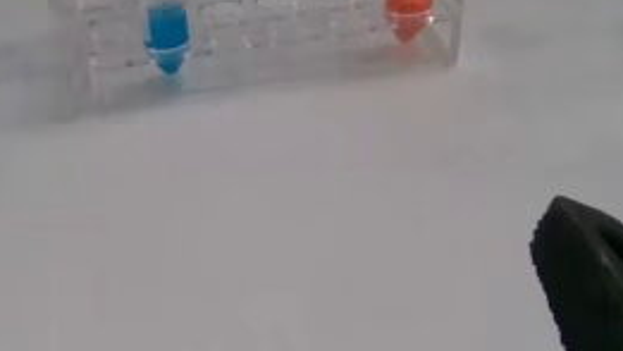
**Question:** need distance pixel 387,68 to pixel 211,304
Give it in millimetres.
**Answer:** 220

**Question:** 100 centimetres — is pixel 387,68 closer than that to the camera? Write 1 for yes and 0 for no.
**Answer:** 1

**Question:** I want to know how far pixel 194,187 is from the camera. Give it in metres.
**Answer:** 0.404

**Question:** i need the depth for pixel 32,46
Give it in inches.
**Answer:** 21.4

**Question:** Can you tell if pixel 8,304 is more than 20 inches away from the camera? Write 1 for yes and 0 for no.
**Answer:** 0

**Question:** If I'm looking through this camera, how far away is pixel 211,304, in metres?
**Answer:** 0.336

